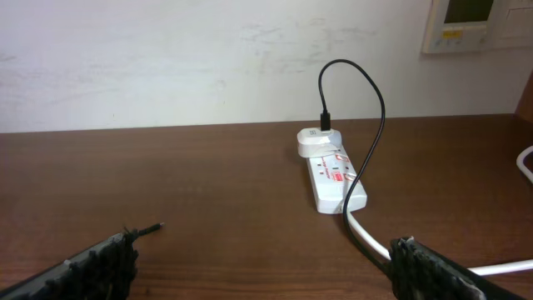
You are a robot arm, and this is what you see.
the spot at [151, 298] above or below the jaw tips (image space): below
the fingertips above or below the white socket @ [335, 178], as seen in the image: below
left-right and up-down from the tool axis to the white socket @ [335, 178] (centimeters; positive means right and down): 9.7, 12.1
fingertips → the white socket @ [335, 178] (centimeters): 29.7
